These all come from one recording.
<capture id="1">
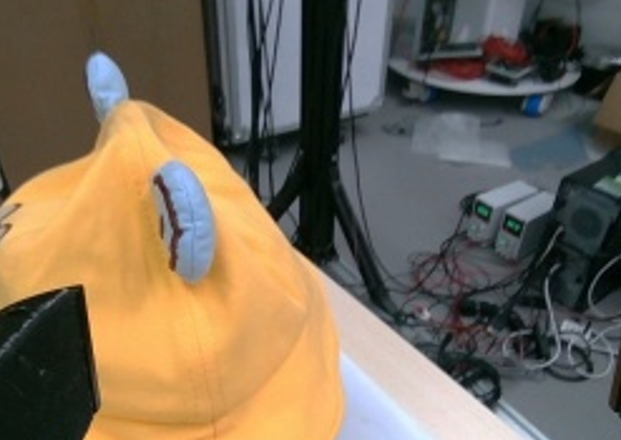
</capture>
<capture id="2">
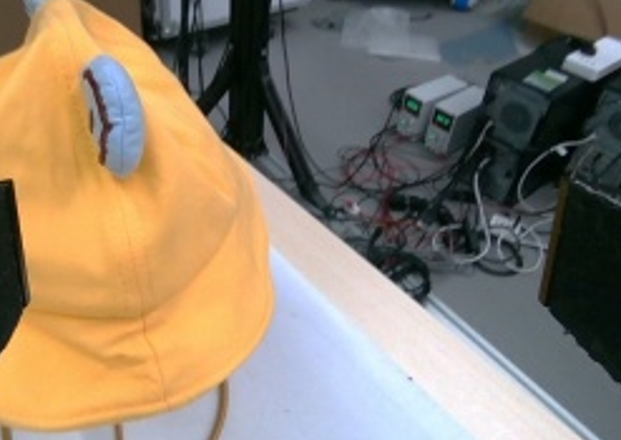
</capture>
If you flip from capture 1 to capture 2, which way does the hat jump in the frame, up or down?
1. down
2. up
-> 2.
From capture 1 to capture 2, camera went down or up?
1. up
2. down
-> 2.
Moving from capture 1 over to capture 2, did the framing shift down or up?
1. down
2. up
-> 1.
